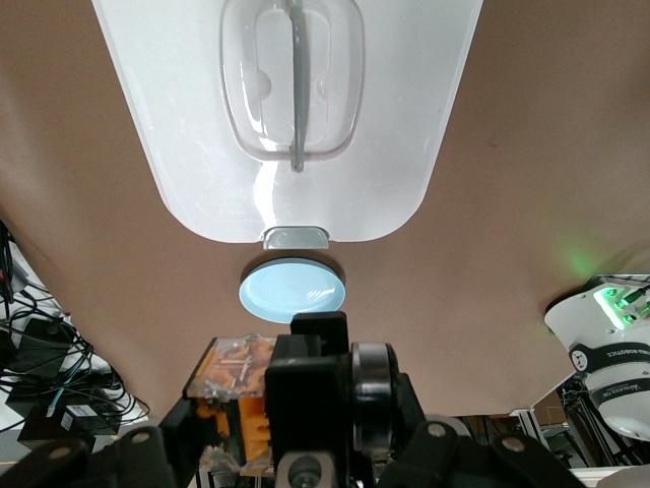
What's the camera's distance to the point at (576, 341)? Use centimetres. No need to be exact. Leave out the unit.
74
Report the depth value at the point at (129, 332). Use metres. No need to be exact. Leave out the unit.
0.79
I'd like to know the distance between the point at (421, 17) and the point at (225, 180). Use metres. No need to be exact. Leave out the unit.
0.19
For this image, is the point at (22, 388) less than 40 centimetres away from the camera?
No
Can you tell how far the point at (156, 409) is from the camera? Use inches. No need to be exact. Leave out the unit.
43
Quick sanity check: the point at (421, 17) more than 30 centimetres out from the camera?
No
